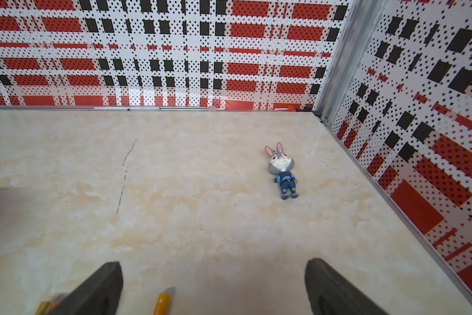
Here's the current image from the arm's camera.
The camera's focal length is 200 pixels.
Move the end effector until it points at the orange battery located at [158, 313] — how far in each direction, sideways and vertical (centimetres)? A rough figure will do.
4 centimetres to the left, 8 centimetres down
Would the orange battery located at [158, 313] remain out ahead of the end effector after it moves 1.5 centimetres forward?
yes
